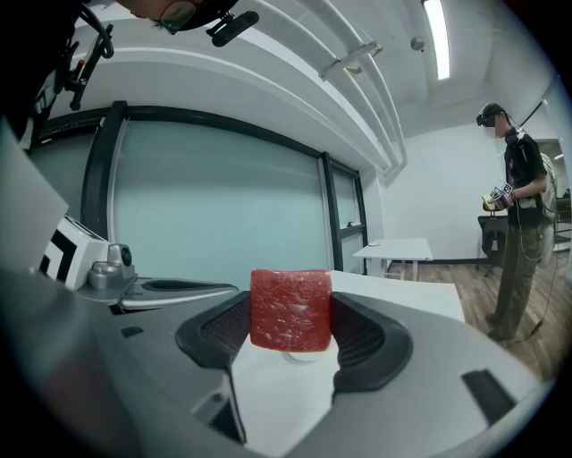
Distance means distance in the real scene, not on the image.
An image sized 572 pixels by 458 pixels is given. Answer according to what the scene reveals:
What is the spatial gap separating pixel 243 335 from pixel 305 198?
118.5 cm

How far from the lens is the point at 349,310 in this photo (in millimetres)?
68

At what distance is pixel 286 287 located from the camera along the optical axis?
0.093m

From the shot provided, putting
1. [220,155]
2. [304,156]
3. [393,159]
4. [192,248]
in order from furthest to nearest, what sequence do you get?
[393,159], [304,156], [220,155], [192,248]

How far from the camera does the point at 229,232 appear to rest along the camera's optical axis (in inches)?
29.86

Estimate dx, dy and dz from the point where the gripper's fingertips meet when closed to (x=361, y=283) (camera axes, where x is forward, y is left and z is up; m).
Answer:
(0.447, -0.346, -0.202)

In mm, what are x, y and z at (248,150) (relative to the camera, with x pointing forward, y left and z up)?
(852, 271, 539)

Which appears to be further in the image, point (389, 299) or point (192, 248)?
point (192, 248)

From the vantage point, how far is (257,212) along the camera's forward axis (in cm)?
88.8

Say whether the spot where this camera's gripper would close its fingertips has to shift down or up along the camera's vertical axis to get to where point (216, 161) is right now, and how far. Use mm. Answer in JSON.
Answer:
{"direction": "up", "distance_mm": 452}

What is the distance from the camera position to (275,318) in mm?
87

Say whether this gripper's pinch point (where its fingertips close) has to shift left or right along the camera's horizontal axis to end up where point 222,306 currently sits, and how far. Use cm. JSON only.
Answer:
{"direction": "left", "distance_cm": 3.2}

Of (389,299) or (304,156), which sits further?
(304,156)

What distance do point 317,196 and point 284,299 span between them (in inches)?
51.94

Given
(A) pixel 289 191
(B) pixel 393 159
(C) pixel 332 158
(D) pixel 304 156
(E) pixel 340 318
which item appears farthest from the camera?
(B) pixel 393 159

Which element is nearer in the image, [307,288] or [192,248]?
[307,288]

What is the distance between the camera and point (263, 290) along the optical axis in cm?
9.4

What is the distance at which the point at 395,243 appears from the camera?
1201 mm

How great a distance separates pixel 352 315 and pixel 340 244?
1.392m

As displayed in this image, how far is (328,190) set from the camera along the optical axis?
1.320 m

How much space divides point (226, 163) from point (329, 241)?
3.797ft

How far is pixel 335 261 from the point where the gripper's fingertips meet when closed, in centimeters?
139.4

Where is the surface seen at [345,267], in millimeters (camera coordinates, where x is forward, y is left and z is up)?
(1661, -756, -514)

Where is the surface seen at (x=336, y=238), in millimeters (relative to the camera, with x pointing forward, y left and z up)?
(1324, -494, -107)

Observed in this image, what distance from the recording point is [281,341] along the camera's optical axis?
0.081 m

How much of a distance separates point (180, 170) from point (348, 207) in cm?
183.3

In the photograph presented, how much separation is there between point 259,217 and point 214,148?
1.729 ft
